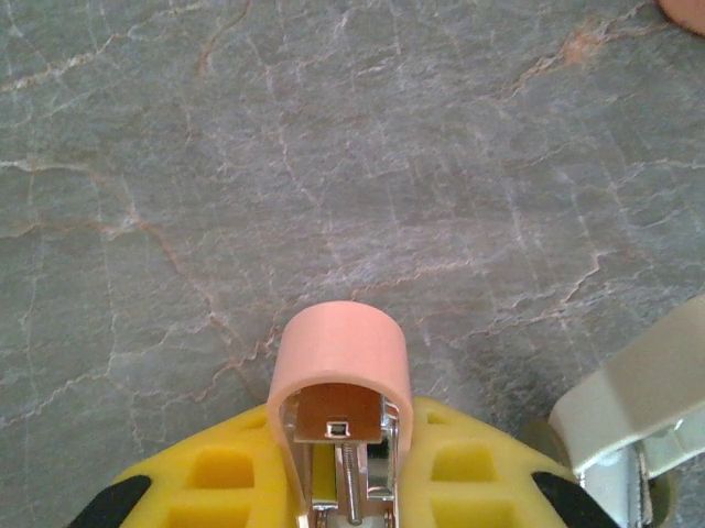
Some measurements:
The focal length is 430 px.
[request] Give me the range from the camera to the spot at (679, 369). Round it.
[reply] 7 cm.
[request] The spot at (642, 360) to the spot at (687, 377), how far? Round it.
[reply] 1 cm.
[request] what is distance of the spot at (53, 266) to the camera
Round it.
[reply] 12 cm.
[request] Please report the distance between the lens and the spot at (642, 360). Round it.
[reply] 8 cm.
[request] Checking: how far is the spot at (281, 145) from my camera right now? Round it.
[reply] 13 cm.
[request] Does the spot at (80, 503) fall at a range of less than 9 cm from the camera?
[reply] Nope.
